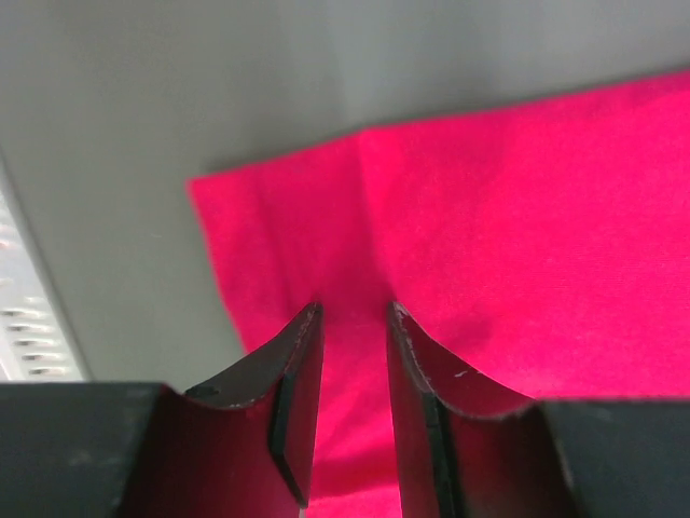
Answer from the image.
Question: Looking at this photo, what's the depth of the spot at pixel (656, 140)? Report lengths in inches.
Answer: 4.8in

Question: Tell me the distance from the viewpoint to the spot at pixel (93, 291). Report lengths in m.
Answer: 0.167m

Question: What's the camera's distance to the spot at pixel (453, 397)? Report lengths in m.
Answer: 0.069m

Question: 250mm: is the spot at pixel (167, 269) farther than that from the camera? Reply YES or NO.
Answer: NO

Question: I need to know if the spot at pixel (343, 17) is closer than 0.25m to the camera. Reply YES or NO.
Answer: YES

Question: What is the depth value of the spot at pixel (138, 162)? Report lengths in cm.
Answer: 14.5cm

